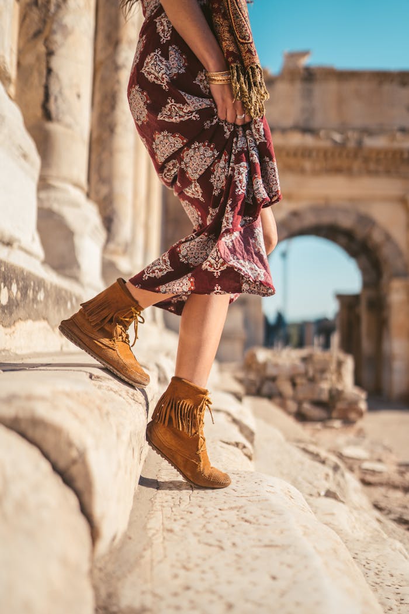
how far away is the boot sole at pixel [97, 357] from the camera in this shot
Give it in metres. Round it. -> Maybe 1.6m.
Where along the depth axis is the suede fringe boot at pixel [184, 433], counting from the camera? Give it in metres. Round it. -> Around 1.5m.
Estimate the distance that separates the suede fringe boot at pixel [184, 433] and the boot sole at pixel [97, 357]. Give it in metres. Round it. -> My estimate is 0.3m.
